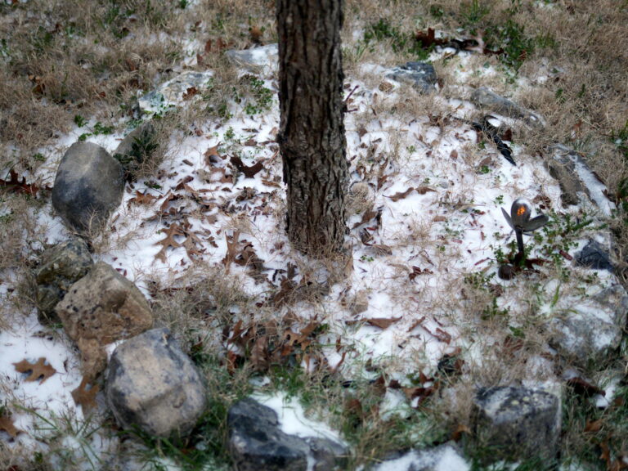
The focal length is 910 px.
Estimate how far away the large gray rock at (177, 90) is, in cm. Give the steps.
Opposite edges: (145, 107), (208, 70)
Physical size ~ 23.1 cm
Apparent size = sqrt((208 - 145)**2 + (107 - 70)**2) = 73 px
Distance = focal length * physical size / apparent size = 910 * 23.1 / 73 = 288.0 cm
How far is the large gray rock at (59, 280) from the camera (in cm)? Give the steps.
Opposite edges: (85, 241), (38, 317)
Physical size ~ 22.1 cm
Apparent size = sqrt((85 - 38)**2 + (317 - 241)**2) = 89 px
Distance = focal length * physical size / apparent size = 910 * 22.1 / 89 = 226.0 cm
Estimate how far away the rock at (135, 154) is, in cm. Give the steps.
Opposite edges: (154, 125), (122, 167)
Physical size ~ 15.6 cm
Apparent size = sqrt((154 - 122)**2 + (167 - 125)**2) = 53 px
Distance = focal length * physical size / apparent size = 910 * 15.6 / 53 = 267.8 cm
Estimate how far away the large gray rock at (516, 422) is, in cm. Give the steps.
Opposite edges: (472, 422), (561, 422)
Physical size ~ 18.5 cm
Apparent size = 561 - 472 = 89 px
Distance = focal length * physical size / apparent size = 910 * 18.5 / 89 = 189.2 cm
